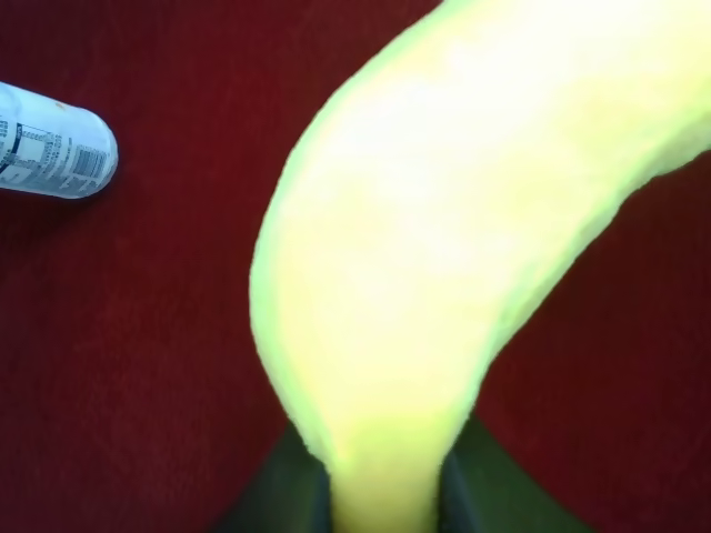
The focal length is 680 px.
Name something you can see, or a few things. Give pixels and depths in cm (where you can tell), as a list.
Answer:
- white bottle (56,142): 32.2 cm
- banana (444,222)

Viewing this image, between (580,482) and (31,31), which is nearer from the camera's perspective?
(580,482)

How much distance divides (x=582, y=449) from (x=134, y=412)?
233 mm

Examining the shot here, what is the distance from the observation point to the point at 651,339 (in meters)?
0.315

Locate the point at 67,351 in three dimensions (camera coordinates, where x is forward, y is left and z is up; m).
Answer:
(0.382, 0.163, -0.047)

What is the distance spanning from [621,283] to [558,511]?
26.3 centimetres

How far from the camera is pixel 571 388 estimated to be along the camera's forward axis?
32.2 cm

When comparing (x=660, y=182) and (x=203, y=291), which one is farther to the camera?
(x=203, y=291)

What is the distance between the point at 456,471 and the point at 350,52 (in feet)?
0.928

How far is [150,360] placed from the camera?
37.1 cm

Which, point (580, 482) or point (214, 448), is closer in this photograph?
point (580, 482)

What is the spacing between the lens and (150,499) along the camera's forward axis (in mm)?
371

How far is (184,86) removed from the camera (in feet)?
1.191

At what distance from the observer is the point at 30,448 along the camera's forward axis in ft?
1.274

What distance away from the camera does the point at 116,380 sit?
376 millimetres

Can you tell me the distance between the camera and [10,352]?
39.1cm

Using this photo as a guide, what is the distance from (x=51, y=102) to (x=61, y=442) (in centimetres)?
18.7

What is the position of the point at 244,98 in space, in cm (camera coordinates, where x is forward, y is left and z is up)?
(35.5, 6.0, 8.9)
